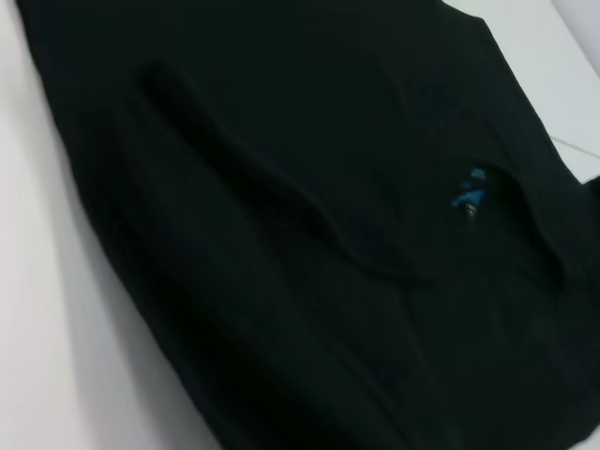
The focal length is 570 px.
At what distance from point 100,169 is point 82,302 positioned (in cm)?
5.4

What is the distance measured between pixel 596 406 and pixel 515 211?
0.144 m

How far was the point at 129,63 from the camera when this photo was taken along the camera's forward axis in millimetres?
258

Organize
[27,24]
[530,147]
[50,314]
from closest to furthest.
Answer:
[50,314] → [27,24] → [530,147]

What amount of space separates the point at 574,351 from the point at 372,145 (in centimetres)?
18.6

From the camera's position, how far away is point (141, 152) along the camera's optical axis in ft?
0.751

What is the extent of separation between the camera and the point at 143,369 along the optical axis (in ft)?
0.637

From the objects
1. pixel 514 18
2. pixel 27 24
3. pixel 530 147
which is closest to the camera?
pixel 27 24

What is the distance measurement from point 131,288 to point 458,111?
33.9 centimetres

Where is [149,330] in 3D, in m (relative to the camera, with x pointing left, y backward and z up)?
(0.051, -0.204, -0.036)

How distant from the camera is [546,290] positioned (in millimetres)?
394

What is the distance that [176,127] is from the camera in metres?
0.255

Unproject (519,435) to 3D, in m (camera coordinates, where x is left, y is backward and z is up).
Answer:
(-0.118, -0.302, -0.109)

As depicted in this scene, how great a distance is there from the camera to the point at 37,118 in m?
0.216

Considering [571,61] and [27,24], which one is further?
[571,61]

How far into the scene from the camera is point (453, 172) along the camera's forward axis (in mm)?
400

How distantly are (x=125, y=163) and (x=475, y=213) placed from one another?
251mm

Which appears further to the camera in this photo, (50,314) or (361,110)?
(361,110)

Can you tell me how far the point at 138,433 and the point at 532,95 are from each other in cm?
55.8

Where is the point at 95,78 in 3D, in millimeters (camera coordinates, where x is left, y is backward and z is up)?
(83, -240, 62)

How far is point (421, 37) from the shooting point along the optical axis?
491 mm

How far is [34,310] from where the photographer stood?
0.180 metres

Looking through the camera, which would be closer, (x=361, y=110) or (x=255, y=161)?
(x=255, y=161)
